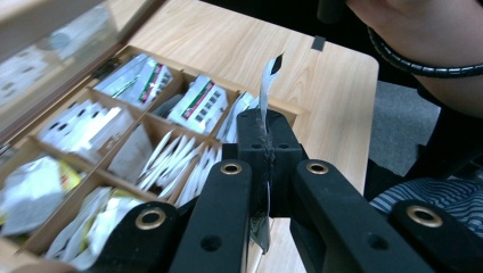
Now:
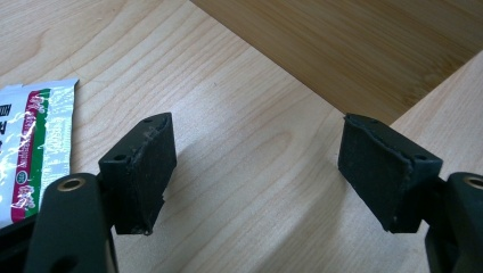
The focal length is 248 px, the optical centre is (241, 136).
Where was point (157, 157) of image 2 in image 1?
on the gripper
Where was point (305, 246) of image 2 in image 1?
out of view
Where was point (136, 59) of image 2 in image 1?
out of view
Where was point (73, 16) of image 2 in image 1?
out of view
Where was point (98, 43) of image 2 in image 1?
out of view
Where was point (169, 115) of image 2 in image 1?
on the gripper
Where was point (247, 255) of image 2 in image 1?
out of view
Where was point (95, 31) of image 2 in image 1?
out of view
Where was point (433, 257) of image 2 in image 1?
on the gripper
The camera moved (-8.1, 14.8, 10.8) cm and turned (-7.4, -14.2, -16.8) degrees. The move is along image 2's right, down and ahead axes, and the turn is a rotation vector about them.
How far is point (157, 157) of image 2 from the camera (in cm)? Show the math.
Match in image 1: it moves with the camera, so can't triangulate
Estimated depth: about 7.7 cm
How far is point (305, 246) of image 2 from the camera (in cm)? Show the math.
Match in image 1: out of view, so can't triangulate
Estimated depth: about 9.1 cm
